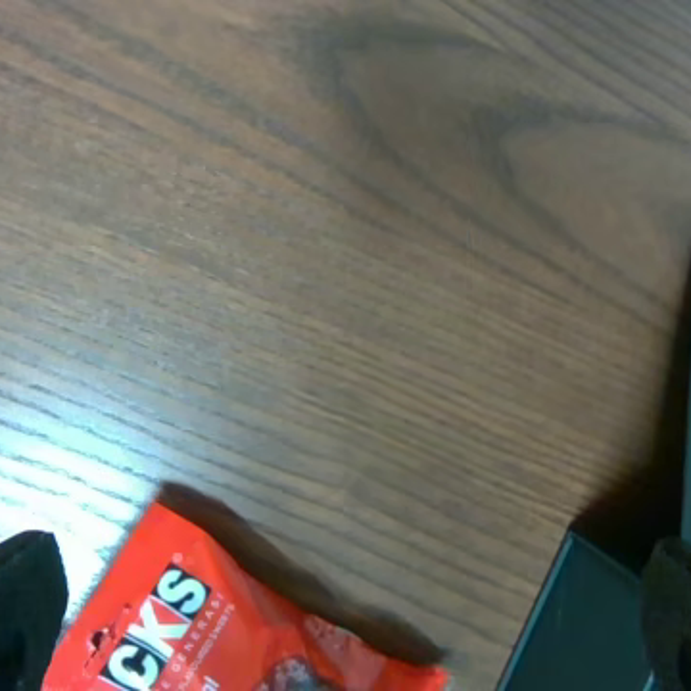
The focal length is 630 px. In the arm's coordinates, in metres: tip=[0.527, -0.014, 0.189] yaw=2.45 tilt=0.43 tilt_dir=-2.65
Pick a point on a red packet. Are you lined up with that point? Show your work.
Red packet: pixel (183, 626)
Going straight down, the gripper lands at: (274, 393)
Error right in the image ≈ -0.040 m
Error up in the image ≈ -0.094 m
Image right, in the arm's axes = (cos(yaw), sin(yaw)) = (cos(2.45), sin(2.45)) = (-0.770, 0.638)
Image up, in the arm's axes = (-sin(yaw), cos(yaw)) = (-0.638, -0.770)
Move = error right · image right + error up · image up = -0.040 · (-0.770, 0.638) + (-0.094) · (-0.638, -0.770) = (0.091, 0.047) m
New position = tip + move = (0.527, -0.014) + (0.091, 0.047) = (0.618, 0.033) m
Distance to move = √(0.091² + 0.047²) = 0.102 m
Lined up (within 0.02 m)? 0.102 ≥ 0.02, so no
